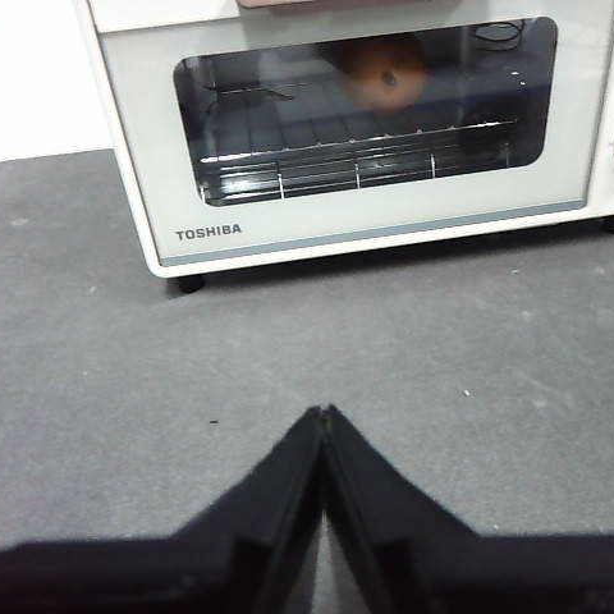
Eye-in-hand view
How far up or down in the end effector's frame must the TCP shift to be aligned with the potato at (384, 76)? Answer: Up 7.9 cm
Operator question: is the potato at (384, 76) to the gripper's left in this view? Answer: No
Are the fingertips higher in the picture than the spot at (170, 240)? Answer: No
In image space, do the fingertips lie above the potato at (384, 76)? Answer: No
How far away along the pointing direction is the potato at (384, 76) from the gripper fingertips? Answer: Around 26.0 cm
